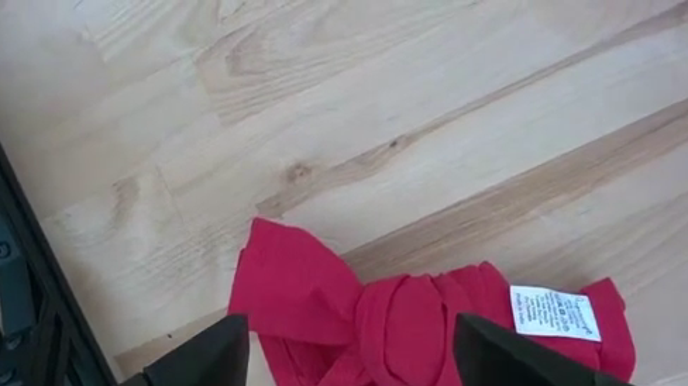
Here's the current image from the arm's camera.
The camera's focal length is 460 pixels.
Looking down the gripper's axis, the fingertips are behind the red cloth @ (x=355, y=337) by 0.11m.
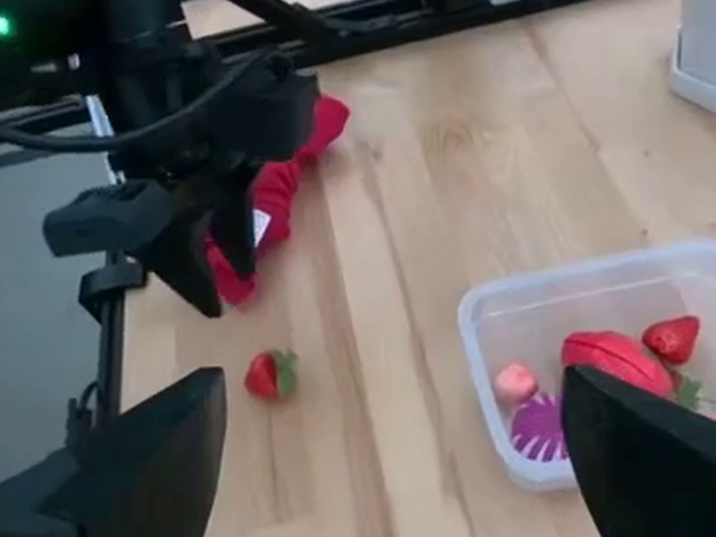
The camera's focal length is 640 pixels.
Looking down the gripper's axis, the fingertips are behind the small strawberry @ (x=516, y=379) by 0.27m.
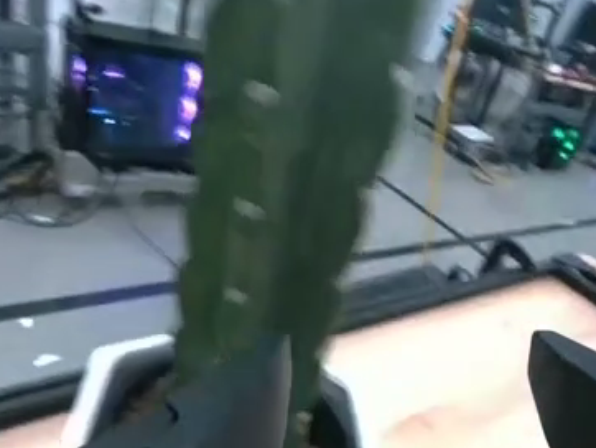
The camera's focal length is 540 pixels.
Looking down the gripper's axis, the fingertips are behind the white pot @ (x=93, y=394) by 0.10m.
